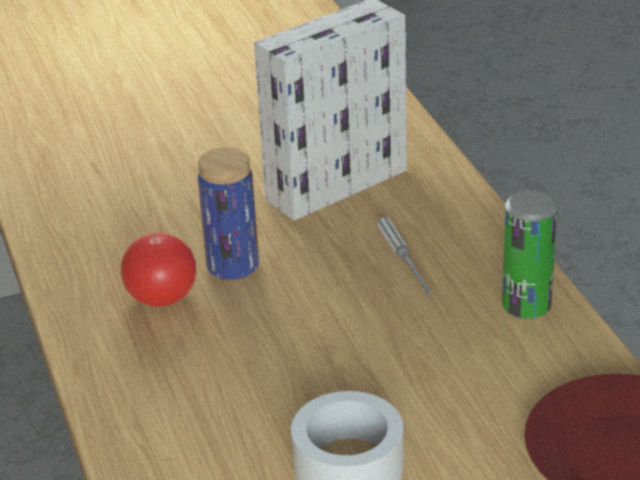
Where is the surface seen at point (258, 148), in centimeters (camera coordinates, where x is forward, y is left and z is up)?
(195.9, 7.7, 11.5)

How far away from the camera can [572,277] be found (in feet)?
9.50

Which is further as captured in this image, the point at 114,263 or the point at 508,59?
the point at 508,59

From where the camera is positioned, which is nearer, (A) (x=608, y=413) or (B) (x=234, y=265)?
(A) (x=608, y=413)

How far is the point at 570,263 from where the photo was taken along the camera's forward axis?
2932mm

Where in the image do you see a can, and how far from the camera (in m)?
(529, 254), 1.598 m

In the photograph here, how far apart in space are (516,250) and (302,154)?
30.6 centimetres

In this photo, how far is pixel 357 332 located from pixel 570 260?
4.485 ft

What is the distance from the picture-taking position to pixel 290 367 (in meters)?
1.60

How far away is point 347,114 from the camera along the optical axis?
5.894 ft

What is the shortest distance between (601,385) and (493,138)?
1.82 m

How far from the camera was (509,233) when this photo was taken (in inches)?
62.93

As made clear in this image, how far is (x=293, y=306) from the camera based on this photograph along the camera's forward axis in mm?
1686

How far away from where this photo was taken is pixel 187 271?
5.460 feet

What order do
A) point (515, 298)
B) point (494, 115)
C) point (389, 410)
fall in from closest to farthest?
point (389, 410) < point (515, 298) < point (494, 115)

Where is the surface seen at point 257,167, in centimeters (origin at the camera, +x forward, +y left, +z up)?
(192.2, 7.7, 9.0)

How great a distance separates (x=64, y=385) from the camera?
1.59 m

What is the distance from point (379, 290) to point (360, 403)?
0.25 metres
